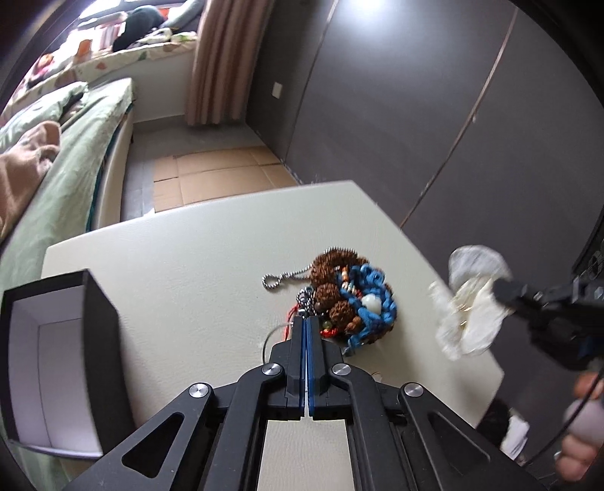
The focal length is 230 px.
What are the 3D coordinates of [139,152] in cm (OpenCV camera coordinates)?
(-95.6, -64.3, 98.7)

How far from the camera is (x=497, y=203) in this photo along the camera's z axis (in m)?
0.399

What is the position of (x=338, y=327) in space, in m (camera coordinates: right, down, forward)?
(0.026, 0.049, 0.171)

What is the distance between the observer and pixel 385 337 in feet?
0.640

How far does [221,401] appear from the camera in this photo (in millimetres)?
67

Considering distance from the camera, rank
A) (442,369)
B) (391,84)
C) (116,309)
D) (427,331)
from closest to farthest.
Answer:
(116,309) < (442,369) < (427,331) < (391,84)

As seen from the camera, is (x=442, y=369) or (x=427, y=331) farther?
(x=427, y=331)

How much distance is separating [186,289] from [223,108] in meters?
1.543

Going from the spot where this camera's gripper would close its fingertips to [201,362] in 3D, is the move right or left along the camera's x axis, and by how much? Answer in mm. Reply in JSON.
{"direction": "left", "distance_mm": 73}

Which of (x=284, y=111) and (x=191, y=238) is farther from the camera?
(x=284, y=111)

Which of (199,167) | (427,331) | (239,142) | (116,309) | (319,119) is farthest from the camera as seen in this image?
(239,142)

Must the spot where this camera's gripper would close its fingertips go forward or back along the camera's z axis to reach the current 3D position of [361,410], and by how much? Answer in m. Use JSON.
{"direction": "back", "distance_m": 0.071}

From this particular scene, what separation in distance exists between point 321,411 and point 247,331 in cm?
11.2

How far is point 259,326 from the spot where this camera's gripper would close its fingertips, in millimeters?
58

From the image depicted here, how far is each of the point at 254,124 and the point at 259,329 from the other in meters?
1.572

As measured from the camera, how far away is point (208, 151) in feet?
3.657

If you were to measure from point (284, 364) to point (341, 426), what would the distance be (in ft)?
0.333

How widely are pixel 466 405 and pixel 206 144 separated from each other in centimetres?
150.5

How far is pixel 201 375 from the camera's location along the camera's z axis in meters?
0.138

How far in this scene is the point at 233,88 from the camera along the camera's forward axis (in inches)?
45.26

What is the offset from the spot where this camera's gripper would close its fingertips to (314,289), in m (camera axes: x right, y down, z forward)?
(0.009, -0.013, 0.058)

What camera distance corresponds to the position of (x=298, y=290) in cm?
20.5

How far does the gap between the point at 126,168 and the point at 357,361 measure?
133.5 cm

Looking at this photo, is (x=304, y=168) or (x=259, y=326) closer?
(x=259, y=326)

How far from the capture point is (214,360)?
0.148m

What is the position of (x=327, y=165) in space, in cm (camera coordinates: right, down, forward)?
(9.8, -39.6, 89.3)

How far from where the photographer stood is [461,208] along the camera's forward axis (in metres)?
0.492
